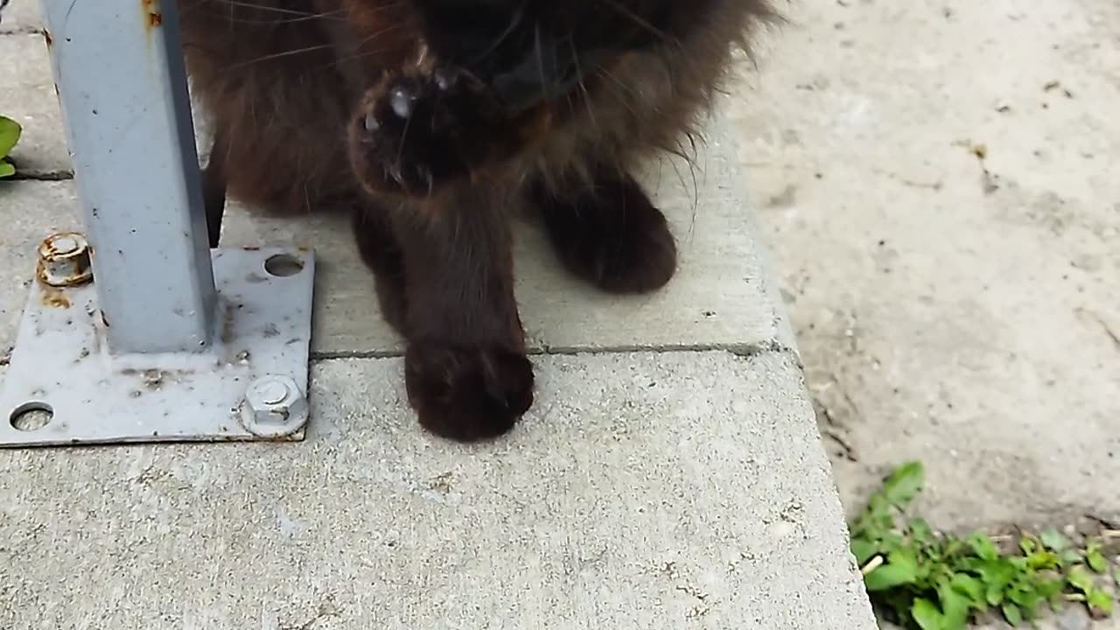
real distance the hex nut at pixel (273, 407) to the spot at (423, 400): 46 mm
Distance (the spot at (731, 329), the spot at (339, 437)): 138 mm
the hex nut at pixel (273, 407) observed depth: 561 mm
distance camera to the spot at (339, 437): 568 mm
depth to the spot at (563, 263): 633 mm
